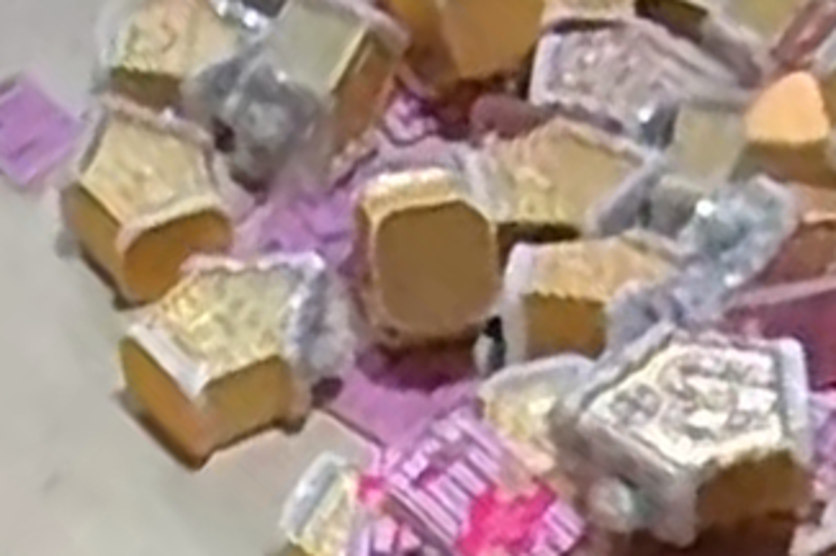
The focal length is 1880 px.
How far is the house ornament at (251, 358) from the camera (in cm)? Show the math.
Endpoints: (117, 348), (354, 348)
Physical size ≈ 9.3 cm
Size in pixels = 354 - 117 = 237 px
Depth = focal length * physical size / size in pixels = 1880 * 9.3 / 237 = 73.8 cm
